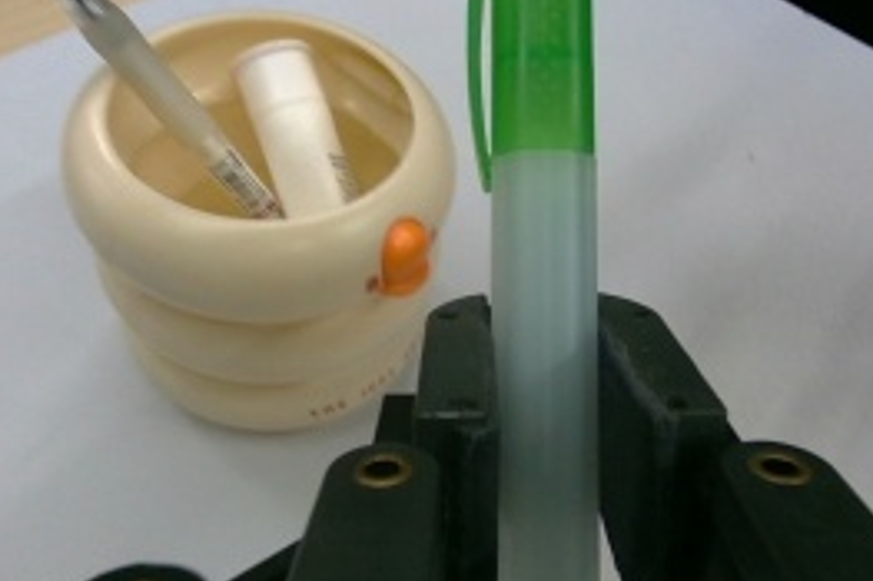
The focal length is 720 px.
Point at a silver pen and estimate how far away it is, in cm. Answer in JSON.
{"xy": [160, 87], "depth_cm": 18.5}
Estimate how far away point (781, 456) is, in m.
0.072
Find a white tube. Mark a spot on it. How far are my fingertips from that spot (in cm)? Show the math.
Where the fingertips would meet: at (539, 353), depth ≈ 11.4 cm
White tube: at (290, 124), depth ≈ 20.8 cm
Forward = object depth − fingertip depth = 20.8 − 11.4 = 9.4 cm
Right of the fingertips ≈ -6.4 cm
Down from the fingertips ≈ -6.0 cm
Total distance = √(forward² + right² + down²) = √(9.4² + (-6.4)² + (-6.0)²) = 12.9 cm
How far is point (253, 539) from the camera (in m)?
0.222
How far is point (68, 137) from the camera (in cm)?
17.7
